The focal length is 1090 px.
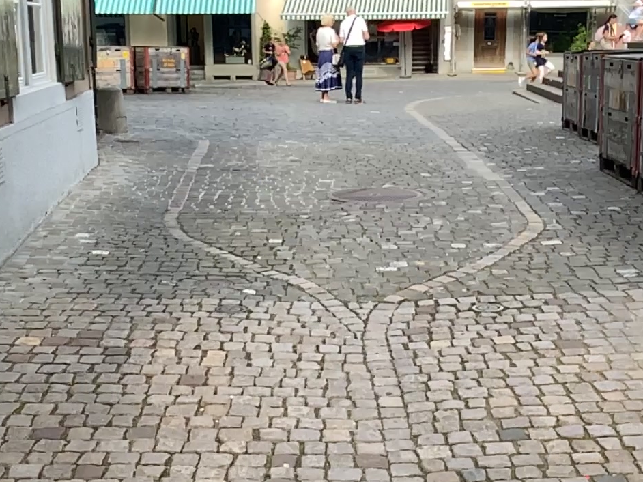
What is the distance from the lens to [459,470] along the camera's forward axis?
328cm

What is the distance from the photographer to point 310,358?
4306 millimetres

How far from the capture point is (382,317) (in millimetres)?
4847

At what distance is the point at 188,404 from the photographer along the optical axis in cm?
379

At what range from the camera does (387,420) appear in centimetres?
370

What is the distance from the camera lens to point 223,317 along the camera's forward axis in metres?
4.81

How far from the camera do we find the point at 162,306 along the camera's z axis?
16.2 feet

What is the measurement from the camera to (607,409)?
369 centimetres
